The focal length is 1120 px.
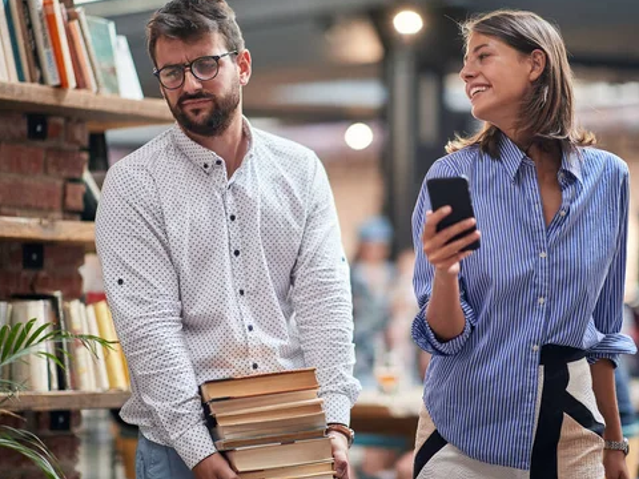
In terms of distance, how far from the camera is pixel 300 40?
11.4 meters

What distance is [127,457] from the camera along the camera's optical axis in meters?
5.24

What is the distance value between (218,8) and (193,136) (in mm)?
278

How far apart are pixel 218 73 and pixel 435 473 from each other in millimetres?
927

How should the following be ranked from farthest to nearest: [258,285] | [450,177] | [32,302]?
[32,302] > [258,285] > [450,177]

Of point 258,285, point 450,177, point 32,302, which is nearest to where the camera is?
point 450,177

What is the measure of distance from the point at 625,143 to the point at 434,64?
531 cm

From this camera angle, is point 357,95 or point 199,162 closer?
point 199,162

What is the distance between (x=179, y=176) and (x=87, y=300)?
1151 millimetres

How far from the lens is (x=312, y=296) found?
2458 millimetres

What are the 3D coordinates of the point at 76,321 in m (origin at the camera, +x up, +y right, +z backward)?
(-0.23, -0.69, -3.21)

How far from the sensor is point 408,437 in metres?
5.58

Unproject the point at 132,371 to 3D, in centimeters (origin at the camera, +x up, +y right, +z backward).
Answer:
(-28, -39, -238)

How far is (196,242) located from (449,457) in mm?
691

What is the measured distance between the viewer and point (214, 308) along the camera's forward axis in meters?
2.35

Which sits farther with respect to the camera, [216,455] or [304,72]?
[304,72]

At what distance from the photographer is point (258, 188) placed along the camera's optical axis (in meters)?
2.46

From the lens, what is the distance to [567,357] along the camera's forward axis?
2150mm

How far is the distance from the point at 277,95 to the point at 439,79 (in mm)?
5106

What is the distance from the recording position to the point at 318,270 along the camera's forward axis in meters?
2.47

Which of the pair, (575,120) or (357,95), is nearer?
(575,120)

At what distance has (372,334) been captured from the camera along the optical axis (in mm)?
7620

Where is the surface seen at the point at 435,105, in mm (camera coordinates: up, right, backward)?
(1166, 1015, -9781)
